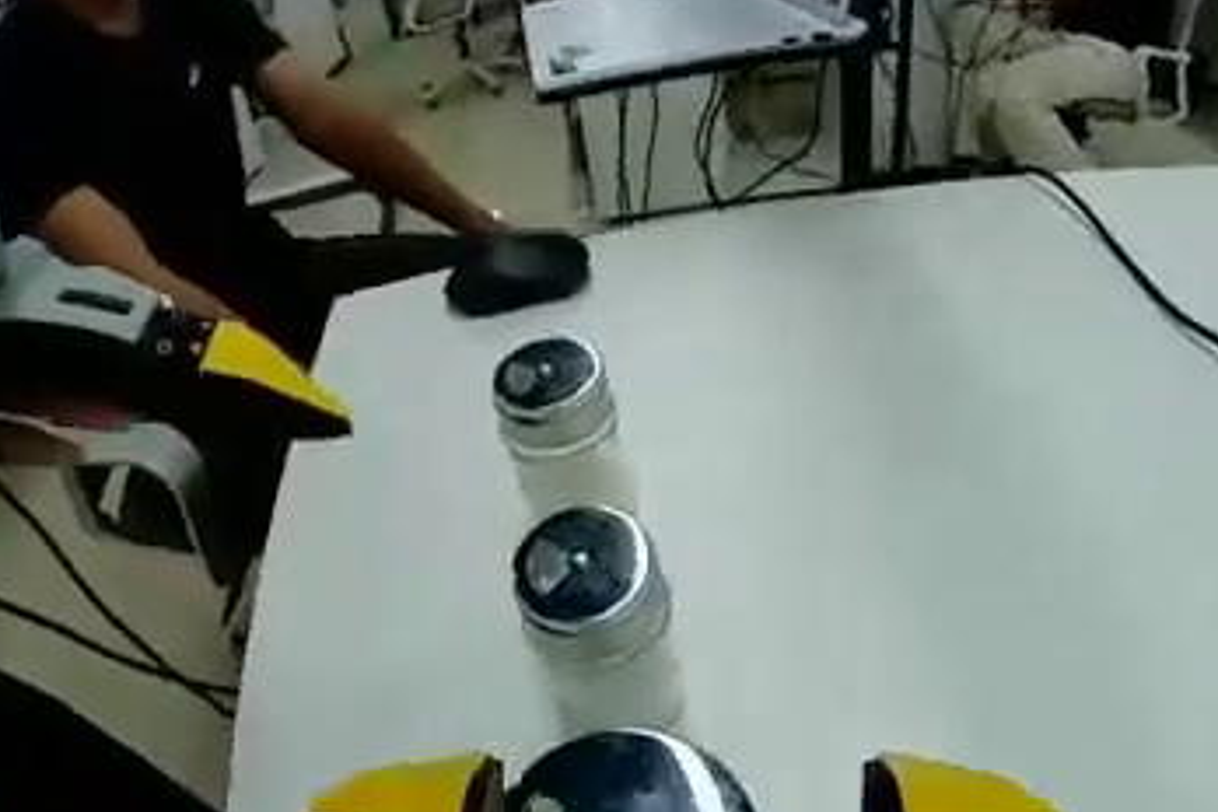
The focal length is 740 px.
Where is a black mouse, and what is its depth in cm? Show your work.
Pixel: (530, 267)
Opposite edges: (447, 286), (587, 253)
Size in the image = sqrt((587 - 447)^2 + (286 - 253)^2) = 144 px
Physical size ≈ 9.8 cm
Depth = focal length * physical size / size in the image = 740 * 9.8 / 144 = 50.4 cm
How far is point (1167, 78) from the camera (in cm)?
158.3
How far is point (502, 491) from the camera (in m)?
0.359
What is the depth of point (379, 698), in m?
0.277
